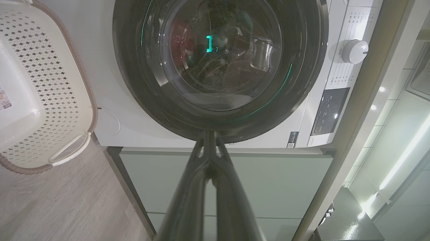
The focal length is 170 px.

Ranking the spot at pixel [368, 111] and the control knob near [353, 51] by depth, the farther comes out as the spot at pixel [368, 111].
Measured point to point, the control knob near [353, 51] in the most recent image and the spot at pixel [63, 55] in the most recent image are 67.9 cm apart.
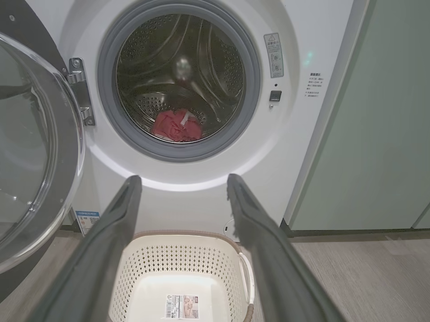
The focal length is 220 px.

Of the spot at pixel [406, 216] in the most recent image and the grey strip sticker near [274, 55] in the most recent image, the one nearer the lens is the grey strip sticker near [274, 55] in the most recent image.
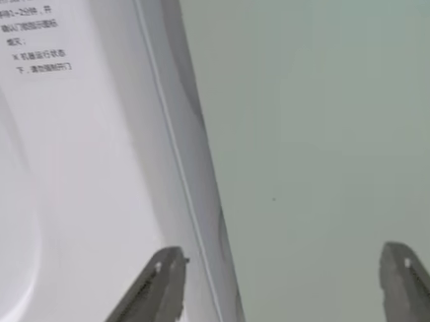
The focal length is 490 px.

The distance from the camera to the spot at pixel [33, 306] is 36.6 cm.
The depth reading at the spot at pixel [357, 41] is 22.1 cm.
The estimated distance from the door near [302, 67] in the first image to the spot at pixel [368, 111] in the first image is 23.9 cm.
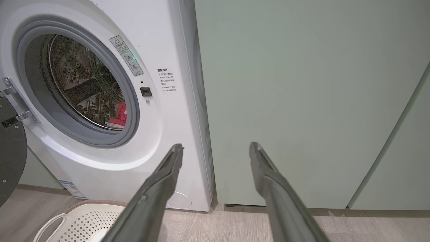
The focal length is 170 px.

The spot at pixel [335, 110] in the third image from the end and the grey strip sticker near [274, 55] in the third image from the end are 18.7 cm apart.
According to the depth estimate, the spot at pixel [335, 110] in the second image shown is 49.7 cm from the camera.
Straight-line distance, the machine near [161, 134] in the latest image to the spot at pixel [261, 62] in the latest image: 28.7 cm.
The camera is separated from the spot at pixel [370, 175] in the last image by 42.6 cm.
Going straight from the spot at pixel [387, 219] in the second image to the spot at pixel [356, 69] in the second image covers 51.7 cm.
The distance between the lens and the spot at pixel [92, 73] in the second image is 40.9 cm.
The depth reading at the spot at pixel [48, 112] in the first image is 42.2 cm.
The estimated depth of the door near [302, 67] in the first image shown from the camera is 38.7 cm.
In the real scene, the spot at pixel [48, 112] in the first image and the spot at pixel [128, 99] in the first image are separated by 19.8 cm, point to point.
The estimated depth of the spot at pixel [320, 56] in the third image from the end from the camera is 41.7 cm.
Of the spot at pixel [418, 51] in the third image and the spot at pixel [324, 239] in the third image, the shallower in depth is the spot at pixel [418, 51] in the third image.
